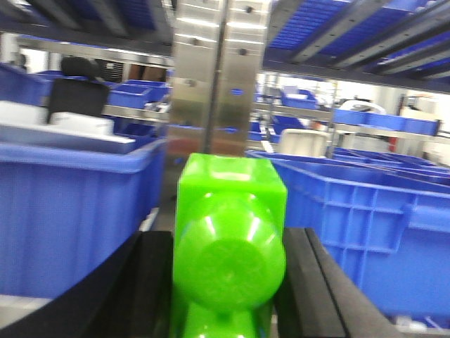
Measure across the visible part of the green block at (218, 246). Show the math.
Physical size ≈ 2.8 cm
Opposite edges: (174, 245), (285, 250)
Apparent size = √((285 - 174)² + (250 - 245)²) = 111 px
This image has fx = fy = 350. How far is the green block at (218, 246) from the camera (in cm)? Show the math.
Depth = focal length · physical size / apparent size = 350 · 2.8 / 111 = 8.8 cm
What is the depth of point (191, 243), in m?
0.083
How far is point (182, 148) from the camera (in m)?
0.424
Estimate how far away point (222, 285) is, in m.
0.082
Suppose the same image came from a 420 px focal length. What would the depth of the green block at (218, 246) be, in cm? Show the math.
Depth = focal length · physical size / apparent size = 420 · 2.8 / 111 = 10.6 cm
